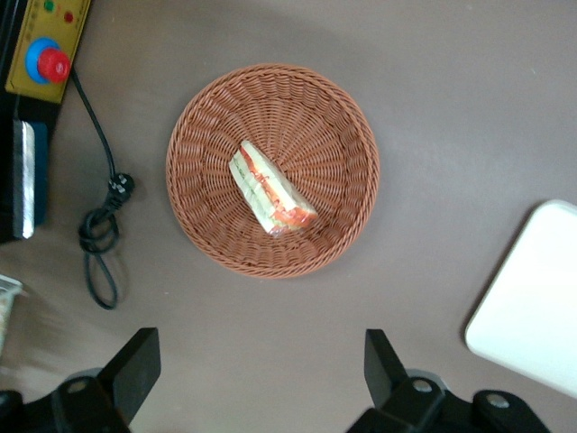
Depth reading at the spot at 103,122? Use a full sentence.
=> The spot at 103,122 sits 53.4 cm from the camera.
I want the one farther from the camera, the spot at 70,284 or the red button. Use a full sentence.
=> Of the spot at 70,284 and the red button, the camera is farther from the spot at 70,284.
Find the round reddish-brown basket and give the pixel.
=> 203,238
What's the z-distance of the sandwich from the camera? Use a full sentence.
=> From the lens, the sandwich is about 43.2 cm away.
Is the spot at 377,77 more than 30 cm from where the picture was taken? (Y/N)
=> Y.
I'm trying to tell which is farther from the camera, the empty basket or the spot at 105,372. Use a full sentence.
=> I can't find the empty basket in this picture.
